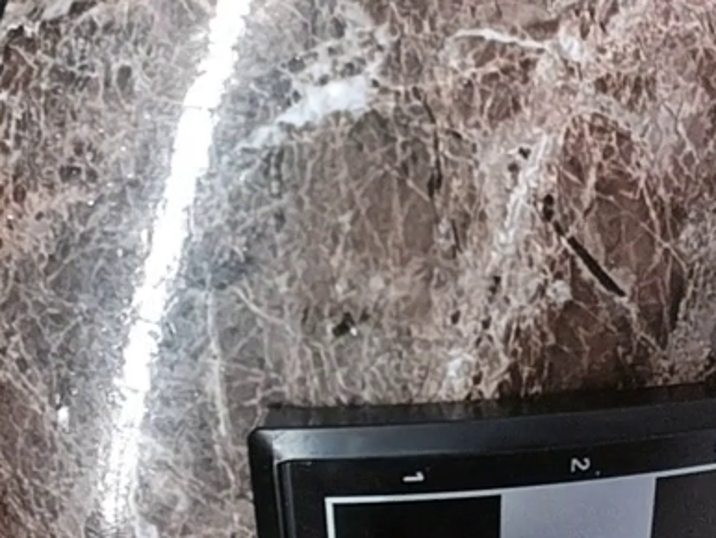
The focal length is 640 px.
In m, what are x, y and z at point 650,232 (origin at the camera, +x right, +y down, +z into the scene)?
(0.061, -0.008, 0.124)

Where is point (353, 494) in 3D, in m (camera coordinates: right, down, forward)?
(-0.001, 0.041, 0.112)

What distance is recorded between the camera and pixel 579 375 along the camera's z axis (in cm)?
12.6

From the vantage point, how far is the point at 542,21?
12.2 cm

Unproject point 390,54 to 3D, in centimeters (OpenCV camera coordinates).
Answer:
(0.6, -4.3, 12.4)

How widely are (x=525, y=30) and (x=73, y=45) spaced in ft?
0.320

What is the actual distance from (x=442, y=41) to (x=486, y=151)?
0.024m

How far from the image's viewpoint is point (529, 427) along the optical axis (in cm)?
11.1

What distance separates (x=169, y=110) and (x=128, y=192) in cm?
1.9

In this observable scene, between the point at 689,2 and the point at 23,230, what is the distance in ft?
0.514

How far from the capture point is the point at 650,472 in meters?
0.110

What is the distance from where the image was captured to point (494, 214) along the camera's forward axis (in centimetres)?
12.5

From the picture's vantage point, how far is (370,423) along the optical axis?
114 millimetres

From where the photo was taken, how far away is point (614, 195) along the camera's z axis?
12.3 centimetres

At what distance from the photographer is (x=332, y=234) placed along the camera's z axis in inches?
4.96

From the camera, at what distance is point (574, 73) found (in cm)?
12.2

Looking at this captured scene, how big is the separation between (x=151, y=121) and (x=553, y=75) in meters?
0.084
